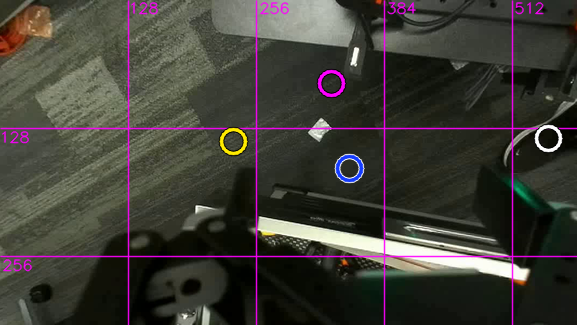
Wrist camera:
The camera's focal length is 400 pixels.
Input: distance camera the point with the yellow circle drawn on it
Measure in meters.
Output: 1.33 m
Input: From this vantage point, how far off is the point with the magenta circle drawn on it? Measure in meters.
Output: 1.24 m
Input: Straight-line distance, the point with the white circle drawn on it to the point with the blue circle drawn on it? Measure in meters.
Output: 0.59 m
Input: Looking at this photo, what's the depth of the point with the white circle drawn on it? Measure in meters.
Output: 1.13 m
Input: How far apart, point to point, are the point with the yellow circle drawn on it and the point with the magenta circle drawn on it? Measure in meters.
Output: 0.37 m
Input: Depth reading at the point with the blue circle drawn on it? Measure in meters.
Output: 1.27 m
